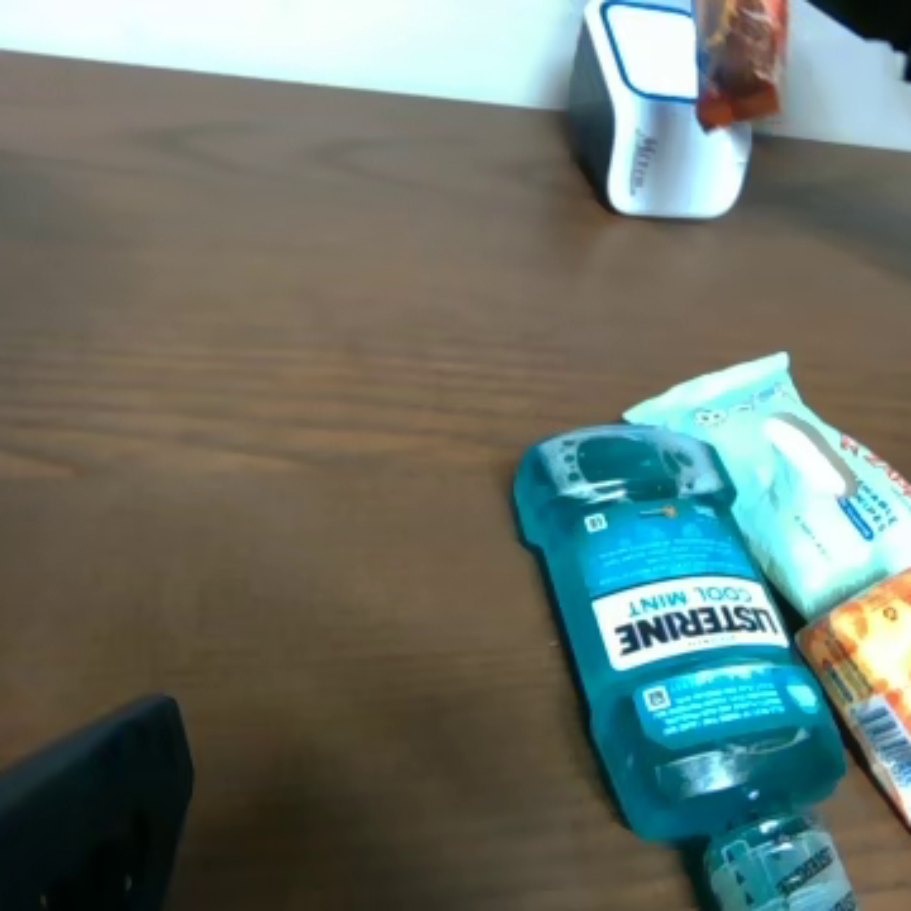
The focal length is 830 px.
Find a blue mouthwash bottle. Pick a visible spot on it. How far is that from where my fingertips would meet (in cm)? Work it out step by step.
Where the fingertips would meet: at (566, 748), depth ≈ 9.5 cm
Blue mouthwash bottle: at (712, 722), depth ≈ 21.2 cm
Forward = object depth − fingertip depth = 21.2 − 9.5 = 11.7 cm
Right of the fingertips ≈ 3.6 cm
Down from the fingertips ≈ 3.5 cm
Total distance = √(forward² + right² + down²) = √(11.7² + 3.6² + 3.5²) = 12.7 cm
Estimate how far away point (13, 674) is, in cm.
22.0
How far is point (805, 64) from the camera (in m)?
0.613
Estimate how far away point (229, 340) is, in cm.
33.6
